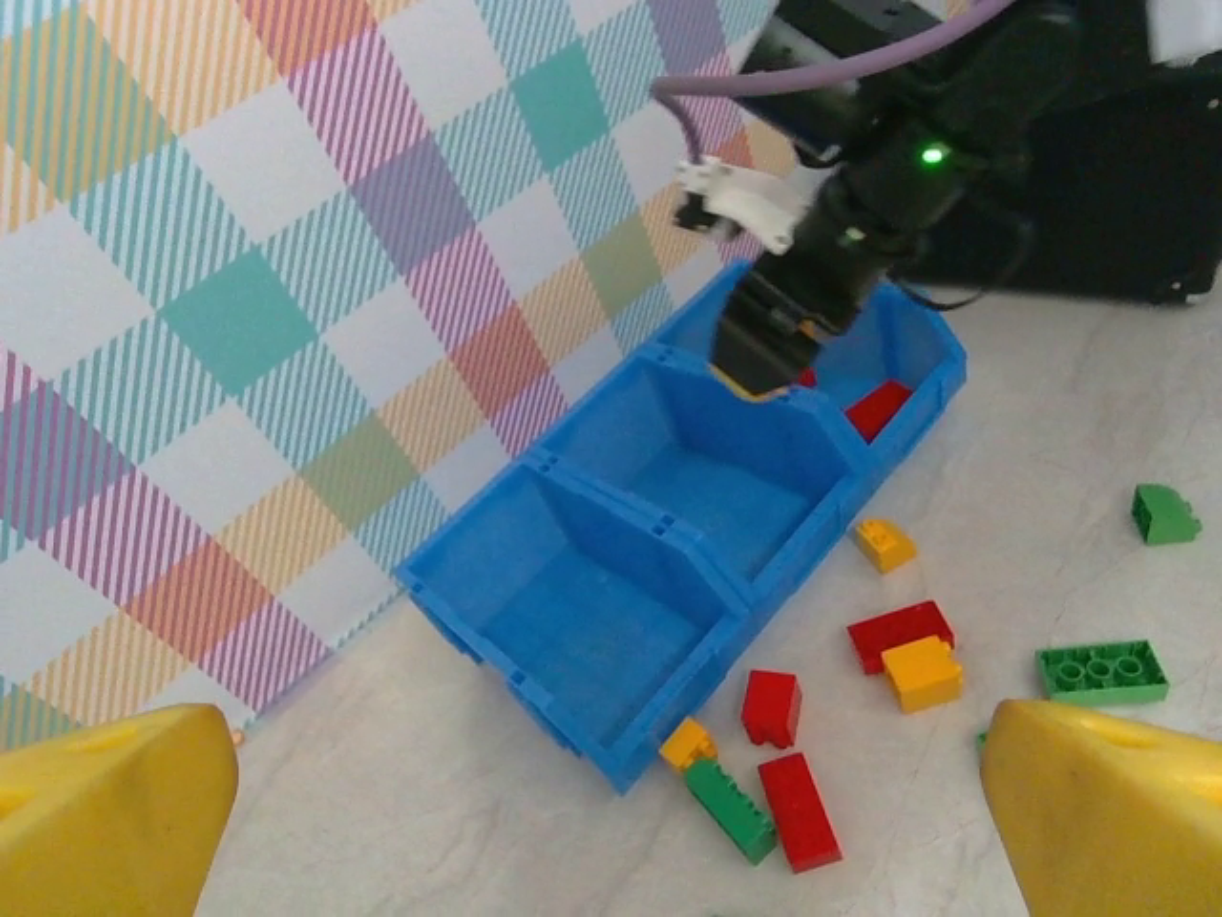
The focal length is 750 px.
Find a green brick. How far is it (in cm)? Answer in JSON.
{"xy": [749, 826], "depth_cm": 45.8}
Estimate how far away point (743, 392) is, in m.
0.461
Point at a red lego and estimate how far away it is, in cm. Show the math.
Position in the image: (808, 835)
Endpoints: (773, 821), (822, 804)
Apparent span = √((822 - 773)² + (821 - 804)²) = 52 px
Actual span ≈ 3.2 cm
Distance from the camera = focal length · actual span / apparent span = 750 · 3.2 / 52 = 46.2 cm
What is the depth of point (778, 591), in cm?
55.8
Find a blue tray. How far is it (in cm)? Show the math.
Position in the image: (621, 562)
Endpoints: (595, 387), (805, 580)
Apparent span = √((805 - 595)² + (580 - 387)²) = 285 px
Actual span ≈ 25.2 cm
Distance from the camera = focal length · actual span / apparent span = 750 · 25.2 / 285 = 66.3 cm
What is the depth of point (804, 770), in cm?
48.0
